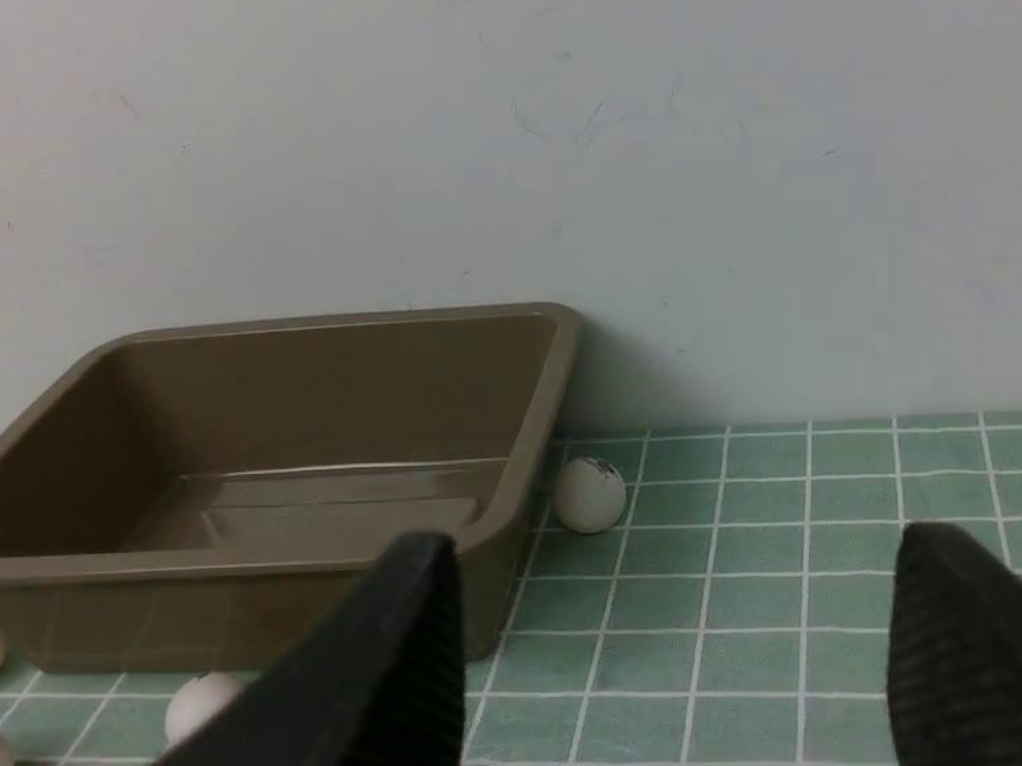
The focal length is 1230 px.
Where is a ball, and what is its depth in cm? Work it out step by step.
Pixel: (589, 492)
Opposite edges: (589, 458), (589, 533)
Size in the image = 533 - 458 = 75 px
Physical size ≈ 3.9 cm
Distance = focal length · physical size / size in the image = 1230 · 3.9 / 75 = 64.0 cm
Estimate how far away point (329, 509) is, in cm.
70.9
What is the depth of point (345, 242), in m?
0.708
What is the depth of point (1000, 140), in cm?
62.9
